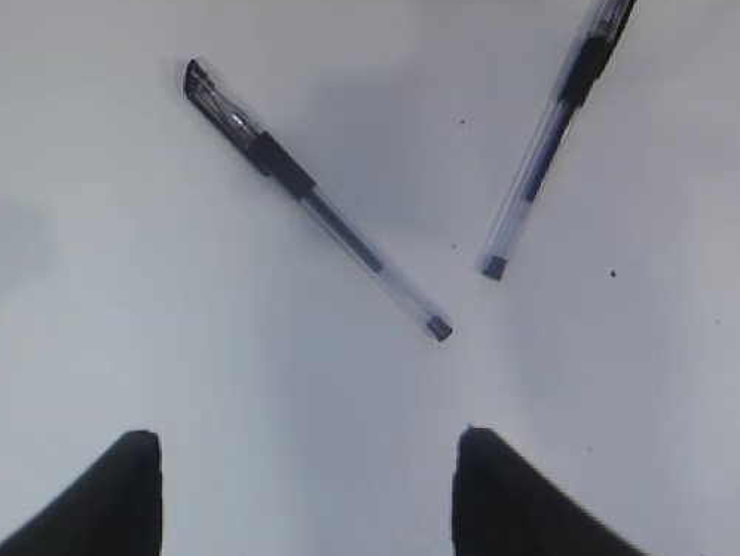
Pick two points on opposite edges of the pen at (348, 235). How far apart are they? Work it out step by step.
Real size: about 15.1 cm
Opposite edges: (186, 72), (448, 335)
Apparent size = sqrt((448 - 186)^2 + (335 - 72)^2) = 371 px
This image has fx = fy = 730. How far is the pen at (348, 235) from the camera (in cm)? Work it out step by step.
Depth = focal length * real size / apparent size = 730 * 15.1 / 371 = 29.7 cm
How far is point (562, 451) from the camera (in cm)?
31.8
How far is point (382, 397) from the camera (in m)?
0.31
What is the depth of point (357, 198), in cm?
30.5
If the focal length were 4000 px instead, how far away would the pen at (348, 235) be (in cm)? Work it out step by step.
Depth = focal length * real size / apparent size = 4000 * 15.1 / 371 = 162.8 cm
